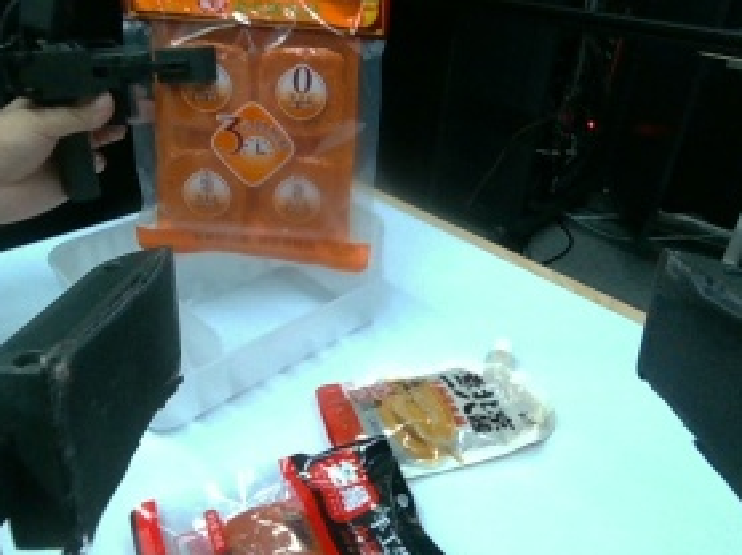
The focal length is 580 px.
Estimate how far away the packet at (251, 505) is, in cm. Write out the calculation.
Physical size ≈ 15.8 cm
Edge pixels: (140, 505), (415, 505)
Size in pixels = 415 − 140 = 275 px
Distance = focal length × physical size / size in pixels = 580 × 15.8 / 275 = 33.3 cm
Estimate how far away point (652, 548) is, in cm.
33.6
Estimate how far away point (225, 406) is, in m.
0.42
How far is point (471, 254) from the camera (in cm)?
62.2
